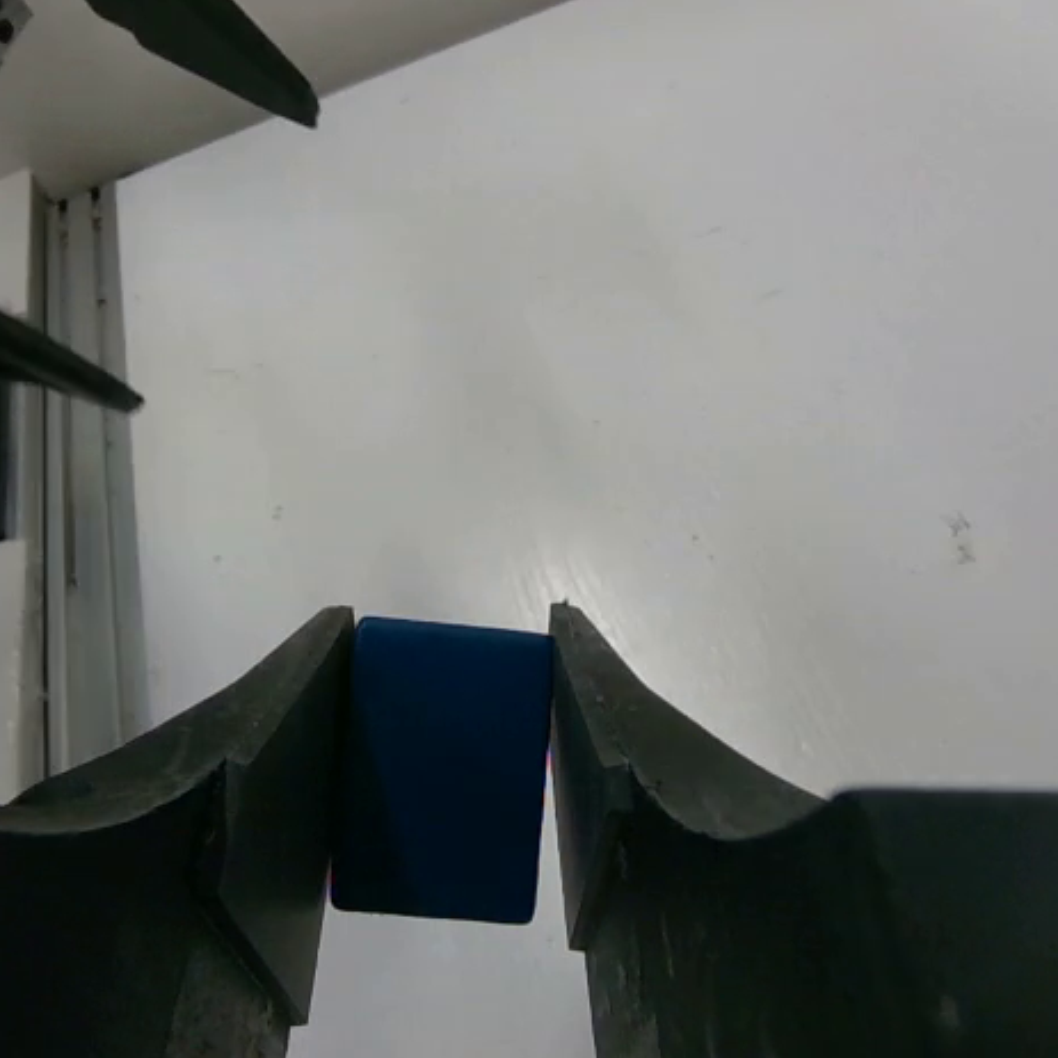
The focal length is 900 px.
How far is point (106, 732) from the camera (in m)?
0.443
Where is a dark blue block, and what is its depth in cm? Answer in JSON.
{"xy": [451, 700], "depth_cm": 12.9}
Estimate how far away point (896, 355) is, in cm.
45.6
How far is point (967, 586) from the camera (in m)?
0.382
